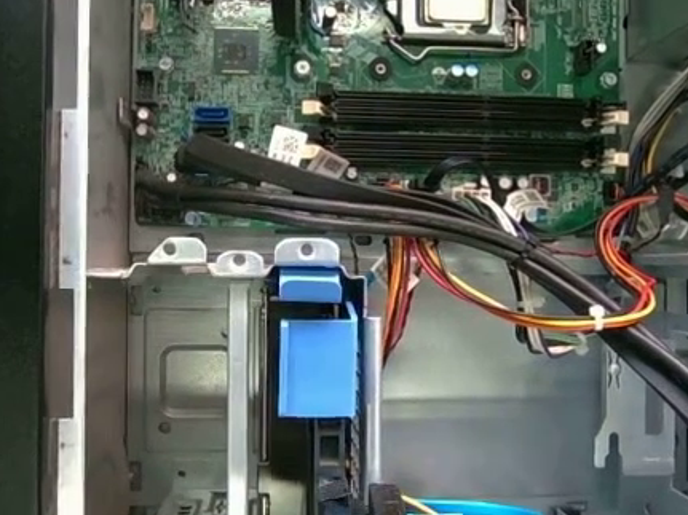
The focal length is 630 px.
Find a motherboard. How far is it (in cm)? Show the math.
Pixel: (377, 26)
Endpoints: (134, 49), (621, 49)
Span in pixels = 621 − 134 = 487 px
True span ≈ 24.8 cm
Depth = focal length × true span ÷ span in pixels = 630 × 24.8 ÷ 487 = 32.1 cm
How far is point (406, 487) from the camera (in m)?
0.330
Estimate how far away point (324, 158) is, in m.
0.254
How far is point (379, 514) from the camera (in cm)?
13.2
